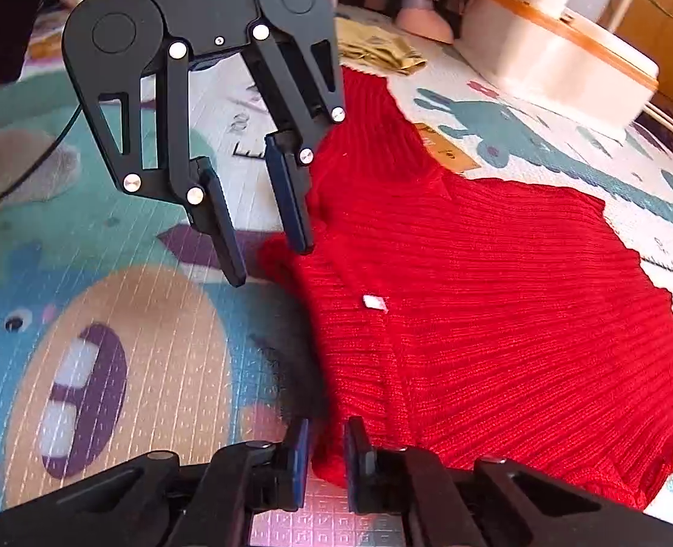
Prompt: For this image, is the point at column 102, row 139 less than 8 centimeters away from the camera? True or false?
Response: false

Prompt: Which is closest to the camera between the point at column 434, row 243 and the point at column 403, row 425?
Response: point at column 403, row 425

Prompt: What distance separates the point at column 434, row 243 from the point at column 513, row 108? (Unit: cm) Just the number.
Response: 45.7

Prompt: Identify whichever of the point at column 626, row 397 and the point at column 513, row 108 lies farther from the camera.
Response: point at column 513, row 108

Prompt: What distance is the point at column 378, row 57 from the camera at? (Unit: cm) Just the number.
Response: 57.2

